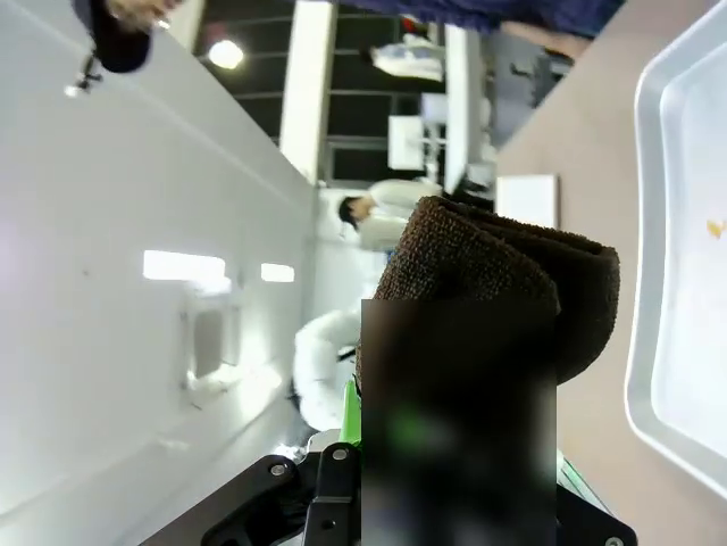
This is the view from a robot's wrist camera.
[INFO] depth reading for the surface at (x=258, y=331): 418 cm
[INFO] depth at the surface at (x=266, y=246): 435 cm
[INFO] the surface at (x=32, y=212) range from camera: 134 cm
